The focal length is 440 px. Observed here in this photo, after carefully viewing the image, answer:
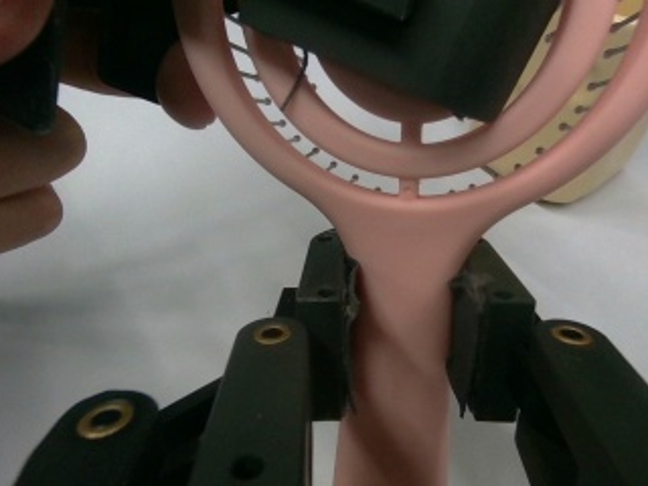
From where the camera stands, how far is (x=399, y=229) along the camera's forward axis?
0.256 feet

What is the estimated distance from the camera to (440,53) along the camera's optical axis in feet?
0.223

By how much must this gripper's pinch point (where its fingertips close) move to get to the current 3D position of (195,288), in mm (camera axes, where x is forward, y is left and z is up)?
(128, 84, -16)

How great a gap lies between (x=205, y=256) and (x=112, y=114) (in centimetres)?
18.1

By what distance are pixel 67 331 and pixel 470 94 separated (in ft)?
0.756

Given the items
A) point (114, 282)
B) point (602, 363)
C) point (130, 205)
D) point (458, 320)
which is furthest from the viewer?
point (130, 205)

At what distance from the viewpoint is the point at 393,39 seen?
70 millimetres

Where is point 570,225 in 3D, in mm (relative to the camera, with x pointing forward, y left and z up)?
(245, -143, 10)

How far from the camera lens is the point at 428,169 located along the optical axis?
0.069m

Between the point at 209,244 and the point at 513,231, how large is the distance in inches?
6.91

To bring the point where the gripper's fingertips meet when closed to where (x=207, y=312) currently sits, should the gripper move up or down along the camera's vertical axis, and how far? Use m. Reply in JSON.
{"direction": "down", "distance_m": 0.027}

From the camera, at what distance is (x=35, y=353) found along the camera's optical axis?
222 millimetres

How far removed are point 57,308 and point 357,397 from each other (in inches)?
8.18

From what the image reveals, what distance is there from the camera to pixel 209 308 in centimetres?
23.0

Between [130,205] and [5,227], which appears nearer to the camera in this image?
[5,227]

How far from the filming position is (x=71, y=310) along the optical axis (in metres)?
0.236

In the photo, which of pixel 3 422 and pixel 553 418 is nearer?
pixel 553 418

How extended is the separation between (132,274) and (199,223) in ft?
0.155

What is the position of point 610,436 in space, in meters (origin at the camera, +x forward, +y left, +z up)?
(0.048, -0.033, -0.022)

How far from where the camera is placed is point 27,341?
22.7cm

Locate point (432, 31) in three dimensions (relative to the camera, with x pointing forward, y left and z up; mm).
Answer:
(67, -17, 33)

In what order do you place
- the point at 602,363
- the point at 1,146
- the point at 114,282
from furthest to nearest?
the point at 114,282 > the point at 1,146 > the point at 602,363

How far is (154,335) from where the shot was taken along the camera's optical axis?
223 mm

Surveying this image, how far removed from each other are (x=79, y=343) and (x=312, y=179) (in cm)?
20.0

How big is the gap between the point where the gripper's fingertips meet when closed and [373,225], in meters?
0.036

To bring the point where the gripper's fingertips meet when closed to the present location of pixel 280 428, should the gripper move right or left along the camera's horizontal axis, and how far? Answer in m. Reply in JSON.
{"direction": "left", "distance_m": 0.021}

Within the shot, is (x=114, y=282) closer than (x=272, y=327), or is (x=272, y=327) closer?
(x=272, y=327)
